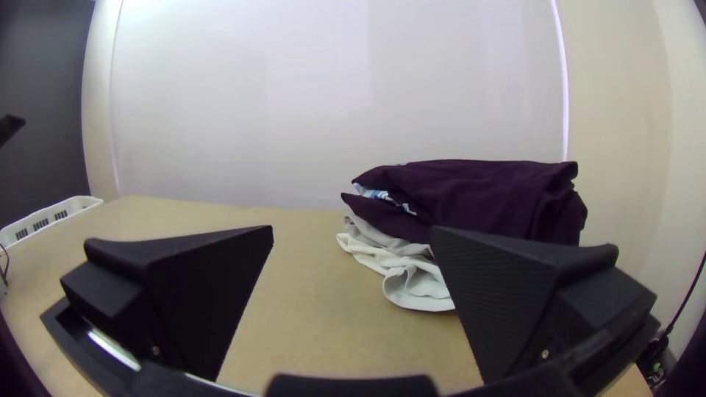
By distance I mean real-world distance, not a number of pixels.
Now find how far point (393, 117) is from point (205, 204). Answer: 57.0 centimetres.
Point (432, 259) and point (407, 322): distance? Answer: 8.1 centimetres.
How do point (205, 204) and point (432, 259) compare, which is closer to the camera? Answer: Point (432, 259).
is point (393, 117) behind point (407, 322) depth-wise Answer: Yes.
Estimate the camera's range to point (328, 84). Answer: 64.7 centimetres.
